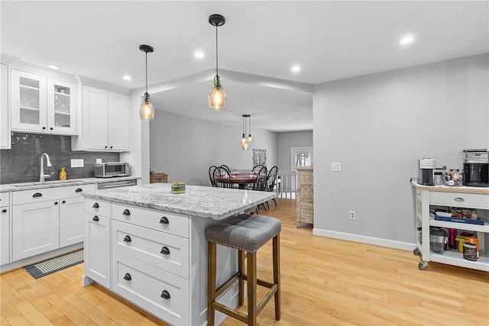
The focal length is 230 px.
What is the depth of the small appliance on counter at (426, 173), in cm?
253.4
